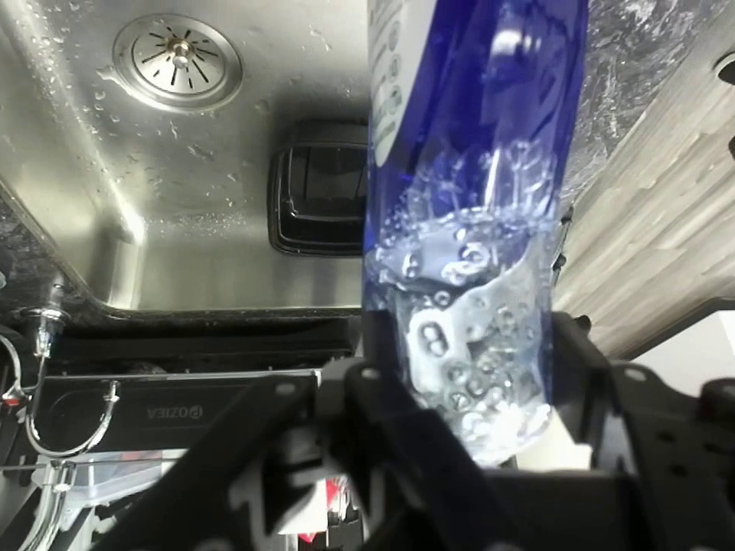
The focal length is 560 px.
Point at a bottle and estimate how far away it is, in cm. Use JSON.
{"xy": [478, 60], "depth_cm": 15.1}
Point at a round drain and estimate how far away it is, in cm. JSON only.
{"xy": [178, 63], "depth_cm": 52.9}
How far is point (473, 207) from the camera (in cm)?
15.4
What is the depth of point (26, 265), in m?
0.555
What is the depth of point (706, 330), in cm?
331.2
